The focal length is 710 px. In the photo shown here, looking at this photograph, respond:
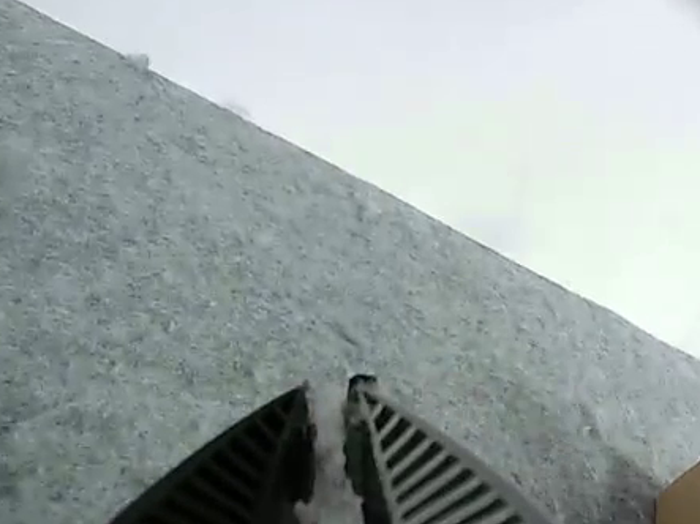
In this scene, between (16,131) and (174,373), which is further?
(16,131)

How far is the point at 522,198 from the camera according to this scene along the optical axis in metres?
0.517

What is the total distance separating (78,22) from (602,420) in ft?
1.303

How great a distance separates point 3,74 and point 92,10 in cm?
8.9

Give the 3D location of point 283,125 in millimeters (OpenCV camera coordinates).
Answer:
(-44, -89, 474)

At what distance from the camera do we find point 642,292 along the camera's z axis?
1.893 ft

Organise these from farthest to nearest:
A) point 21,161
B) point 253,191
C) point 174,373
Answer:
point 253,191, point 21,161, point 174,373

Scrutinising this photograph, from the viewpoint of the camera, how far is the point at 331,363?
33.1 centimetres

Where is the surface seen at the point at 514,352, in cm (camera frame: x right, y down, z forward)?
(10.2, 5.7, 44.1)

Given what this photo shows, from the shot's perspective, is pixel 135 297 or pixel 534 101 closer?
pixel 135 297

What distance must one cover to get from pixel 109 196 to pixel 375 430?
9.98 inches

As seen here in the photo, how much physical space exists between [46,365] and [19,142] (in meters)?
0.129

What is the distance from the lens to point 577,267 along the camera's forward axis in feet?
1.829

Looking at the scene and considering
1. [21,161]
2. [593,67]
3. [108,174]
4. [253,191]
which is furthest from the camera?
[593,67]

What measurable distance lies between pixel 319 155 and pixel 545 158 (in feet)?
0.515

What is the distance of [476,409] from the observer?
1.218 feet

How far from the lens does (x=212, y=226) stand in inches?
14.22

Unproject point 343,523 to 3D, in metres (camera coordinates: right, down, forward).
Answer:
(-0.002, 0.099, 0.264)

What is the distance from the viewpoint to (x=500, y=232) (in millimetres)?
535

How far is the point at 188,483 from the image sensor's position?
100mm

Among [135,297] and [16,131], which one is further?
[16,131]

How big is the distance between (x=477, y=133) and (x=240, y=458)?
16.16 inches

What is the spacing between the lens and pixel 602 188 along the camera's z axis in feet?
1.695
